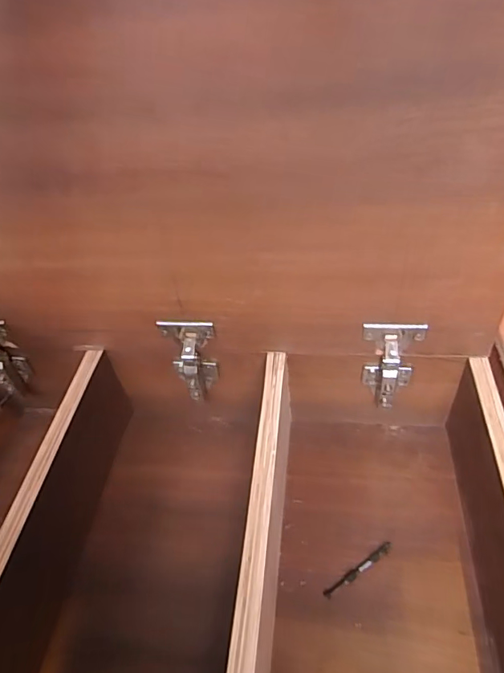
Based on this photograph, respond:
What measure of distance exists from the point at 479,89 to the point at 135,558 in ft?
1.724

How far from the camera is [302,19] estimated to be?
11.91 inches

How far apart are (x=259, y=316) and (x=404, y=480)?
0.251 meters

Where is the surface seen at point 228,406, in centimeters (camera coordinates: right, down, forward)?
(-3.0, 8.8, 59.9)

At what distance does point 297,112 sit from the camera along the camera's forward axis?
0.343 meters

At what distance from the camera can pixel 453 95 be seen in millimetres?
324

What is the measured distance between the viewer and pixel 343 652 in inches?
16.69

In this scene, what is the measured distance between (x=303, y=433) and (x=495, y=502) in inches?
9.49

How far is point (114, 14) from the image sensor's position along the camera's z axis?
0.311 metres

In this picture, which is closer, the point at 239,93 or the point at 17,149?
the point at 239,93

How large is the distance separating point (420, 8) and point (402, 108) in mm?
58

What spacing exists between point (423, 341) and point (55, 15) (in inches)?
16.03

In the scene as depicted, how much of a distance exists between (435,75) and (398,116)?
3.2cm

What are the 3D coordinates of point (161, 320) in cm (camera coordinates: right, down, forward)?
(-9.6, -1.7, 50.8)

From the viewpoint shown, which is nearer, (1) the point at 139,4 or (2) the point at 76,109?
(1) the point at 139,4

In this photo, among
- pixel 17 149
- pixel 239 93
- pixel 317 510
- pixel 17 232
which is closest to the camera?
pixel 239 93

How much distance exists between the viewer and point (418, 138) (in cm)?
34.7

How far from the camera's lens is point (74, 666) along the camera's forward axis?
440mm

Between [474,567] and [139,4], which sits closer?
[139,4]

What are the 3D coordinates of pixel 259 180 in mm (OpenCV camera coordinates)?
(6, -125, 381)

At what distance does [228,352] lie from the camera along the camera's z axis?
0.530 meters

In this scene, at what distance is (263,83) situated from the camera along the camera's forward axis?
0.332 metres

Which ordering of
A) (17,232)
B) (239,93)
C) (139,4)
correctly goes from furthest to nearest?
(17,232) > (239,93) > (139,4)
